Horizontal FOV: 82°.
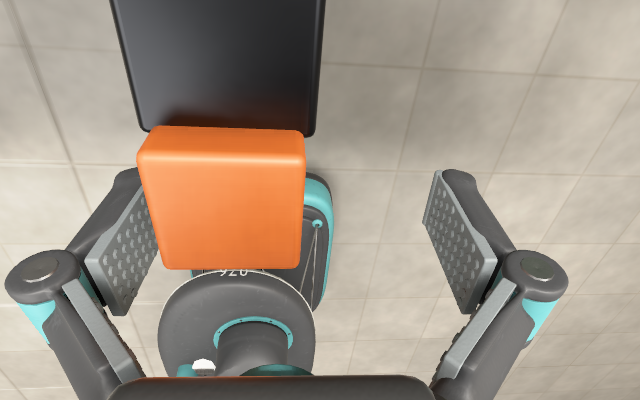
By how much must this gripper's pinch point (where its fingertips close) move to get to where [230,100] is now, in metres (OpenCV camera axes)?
(-0.009, -0.017, -0.067)

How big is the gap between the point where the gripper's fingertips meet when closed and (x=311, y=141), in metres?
0.88

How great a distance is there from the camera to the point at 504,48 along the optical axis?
89.0 cm

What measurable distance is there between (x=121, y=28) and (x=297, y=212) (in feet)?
0.14

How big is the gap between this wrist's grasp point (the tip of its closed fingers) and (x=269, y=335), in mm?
692

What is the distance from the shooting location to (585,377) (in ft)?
6.73

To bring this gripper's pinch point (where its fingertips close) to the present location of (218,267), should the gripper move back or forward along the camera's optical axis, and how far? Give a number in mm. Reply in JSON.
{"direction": "back", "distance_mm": 56}

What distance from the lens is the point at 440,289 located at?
4.761 ft

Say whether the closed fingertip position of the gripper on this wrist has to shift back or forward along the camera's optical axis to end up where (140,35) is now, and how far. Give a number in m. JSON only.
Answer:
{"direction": "back", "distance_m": 0.075}

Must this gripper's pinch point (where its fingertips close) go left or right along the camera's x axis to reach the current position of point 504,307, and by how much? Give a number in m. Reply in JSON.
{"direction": "right", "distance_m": 0.050}

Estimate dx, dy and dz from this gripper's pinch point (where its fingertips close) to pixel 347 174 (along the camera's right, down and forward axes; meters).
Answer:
(0.089, -0.073, 0.942)

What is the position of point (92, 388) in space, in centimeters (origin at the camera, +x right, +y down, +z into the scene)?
(-4.6, 3.8, 7.4)

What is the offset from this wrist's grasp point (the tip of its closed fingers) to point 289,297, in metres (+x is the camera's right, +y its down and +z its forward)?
(-0.056, 0.207, 0.632)

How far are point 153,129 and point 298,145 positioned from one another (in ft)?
0.09

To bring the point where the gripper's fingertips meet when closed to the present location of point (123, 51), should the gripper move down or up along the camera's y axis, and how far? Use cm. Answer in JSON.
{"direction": "up", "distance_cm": 2.3}

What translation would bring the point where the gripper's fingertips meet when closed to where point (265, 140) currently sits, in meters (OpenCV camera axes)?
(-0.003, -0.009, -0.067)

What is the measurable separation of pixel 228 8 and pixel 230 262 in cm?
4.9

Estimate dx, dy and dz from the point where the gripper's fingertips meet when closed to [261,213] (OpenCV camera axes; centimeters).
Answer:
(-0.4, 0.5, -6.4)

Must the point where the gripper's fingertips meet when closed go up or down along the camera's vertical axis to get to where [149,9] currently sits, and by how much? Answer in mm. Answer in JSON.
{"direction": "up", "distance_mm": 29}

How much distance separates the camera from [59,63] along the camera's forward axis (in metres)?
0.83
